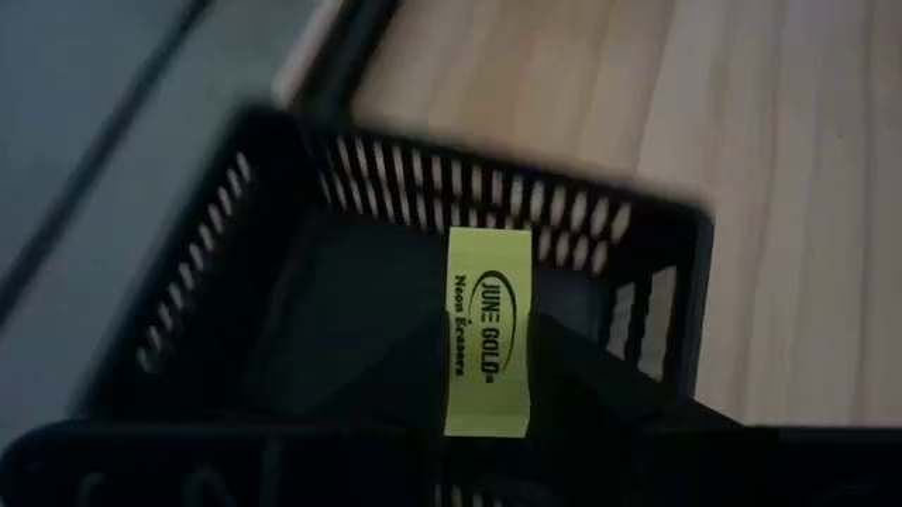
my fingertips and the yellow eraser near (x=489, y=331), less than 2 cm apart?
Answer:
yep
